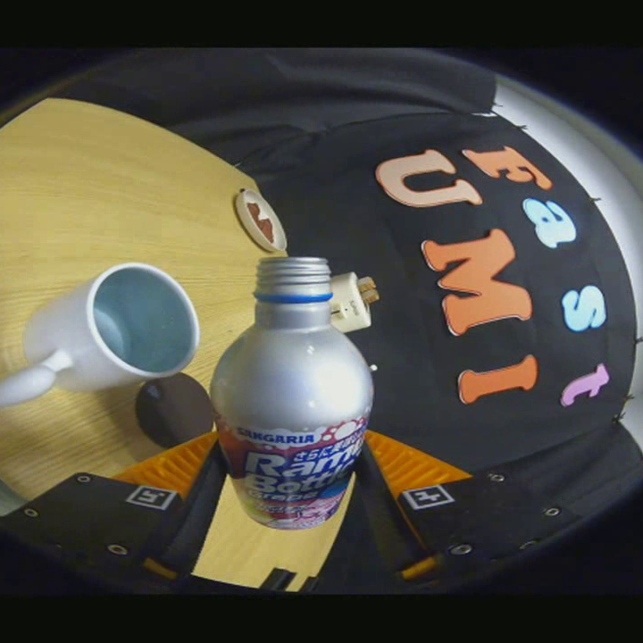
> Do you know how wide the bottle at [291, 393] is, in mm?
61
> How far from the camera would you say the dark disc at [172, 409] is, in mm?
260
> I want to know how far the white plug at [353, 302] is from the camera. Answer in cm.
61.6
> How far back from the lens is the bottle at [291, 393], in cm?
9.2
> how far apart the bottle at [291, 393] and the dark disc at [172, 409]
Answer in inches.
8.4
